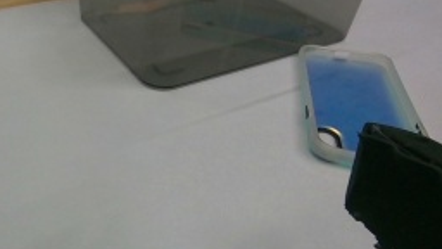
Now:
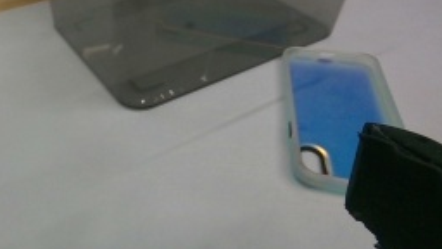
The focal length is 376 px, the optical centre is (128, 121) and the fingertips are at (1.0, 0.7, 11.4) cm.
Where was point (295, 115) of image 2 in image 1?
[312, 101]
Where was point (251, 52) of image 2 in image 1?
[268, 49]
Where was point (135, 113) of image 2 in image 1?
[158, 92]
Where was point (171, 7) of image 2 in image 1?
[194, 8]
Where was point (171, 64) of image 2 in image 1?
[193, 54]
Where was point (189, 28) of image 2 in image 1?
[210, 25]
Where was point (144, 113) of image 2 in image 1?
[166, 92]
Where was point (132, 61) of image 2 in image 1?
[155, 48]
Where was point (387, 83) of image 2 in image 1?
[401, 81]
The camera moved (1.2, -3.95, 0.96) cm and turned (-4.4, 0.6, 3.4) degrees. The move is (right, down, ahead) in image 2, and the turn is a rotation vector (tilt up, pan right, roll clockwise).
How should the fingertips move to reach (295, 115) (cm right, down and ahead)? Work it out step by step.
In image 1: (312, 101)
Lens distortion: small
Without the rotation = (312, 101) rotated by (4.4, -0.6, -3.4) degrees = (306, 61)
Parallax in y = 61 - 115 = -54 px
Pixels from centre = 61 - 121 = -60 px
Depth = (focal length * move down - pixels from centre * move ahead) / parallax = (376 * (-3.95) - (-60) * 0.96) / (-54) = (-1485.2 - (-57.6)) / (-54) = -1427.6 / (-54) = 26.4 cm
Right of the camera: about 11.9 cm
Down from the camera: about -0.5 cm
From the fingertips = (right, down, depth) - fingertips = (11.9, -0.5, 26.4) - (1.0, 0.7, 11.4) = (10.9, -1.2, 15.0) cm
Between the fingers? no
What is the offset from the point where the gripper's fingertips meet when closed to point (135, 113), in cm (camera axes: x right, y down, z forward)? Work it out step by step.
In image 1: (158, 92)
Lens distortion: small
Without the rotation = (158, 92) rotated by (4.4, -0.6, -3.4) degrees = (152, 61)
Parallax in y = 61 - 113 = -52 px
Pixels from centre = 61 - 121 = -60 px
Depth = (focal length * move down - pixels from centre * move ahead) / parallax = (376 * (-3.95) - (-60) * 0.96) / (-52) = (-1485.2 - (-57.6)) / (-52) = -1427.6 / (-52) = 27.5 cm
Right of the camera = (x - centre x) * depth / focal length = (135 - 128) * 27.5 / 376 = 0.5 cm
Down from the camera = (y - centre y) * depth / focal length = (113 - 121) * 27.5 / 376 = -0.6 cm
From the fingertips = (right, down, depth) - fingertips = (0.5, -0.6, 27.5) - (1.0, 0.7, 11.4) = (-0.5, -1.3, 16.1) cm
Between the fingers? no
